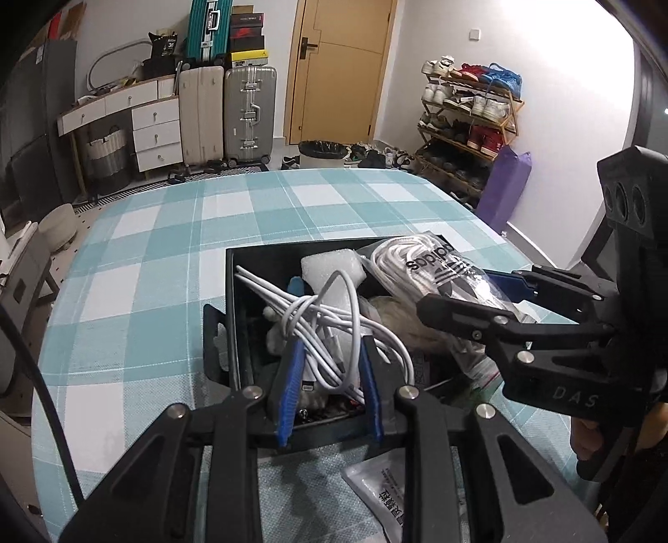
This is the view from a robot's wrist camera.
The distance between the camera and the point at (162, 328) comes out to 7.2 inches.
The point at (269, 61) appears at a camera distance of 58.3 inches.
The estimated depth of the point at (337, 57) from the camera is 64.1 inches.
